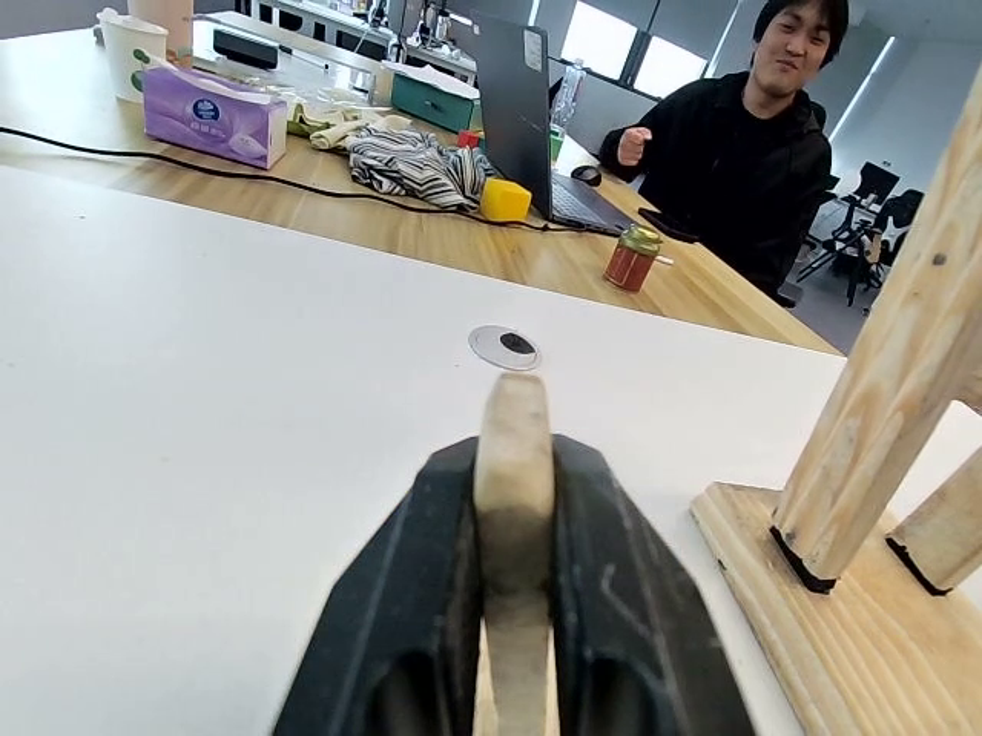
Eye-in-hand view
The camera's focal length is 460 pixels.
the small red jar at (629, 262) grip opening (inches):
2.0
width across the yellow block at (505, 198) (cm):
6.9
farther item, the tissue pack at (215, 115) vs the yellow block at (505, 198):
yellow block
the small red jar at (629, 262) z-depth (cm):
56.3
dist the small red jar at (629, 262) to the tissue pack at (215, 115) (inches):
19.0
